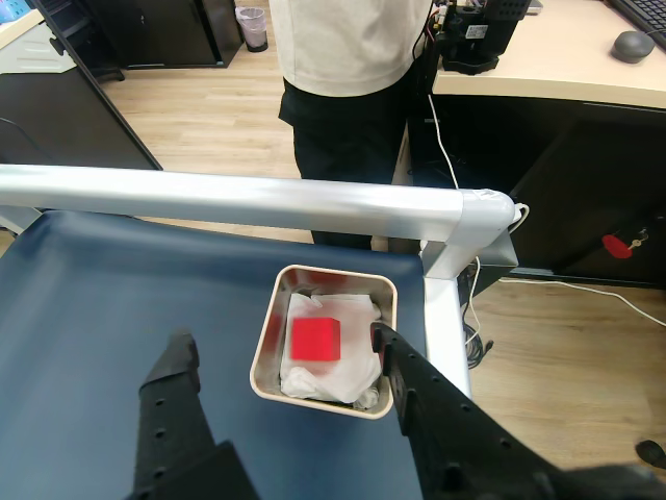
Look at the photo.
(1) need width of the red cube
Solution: About 3.2 centimeters.
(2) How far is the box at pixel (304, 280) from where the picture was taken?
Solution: About 17.7 centimeters from the camera.
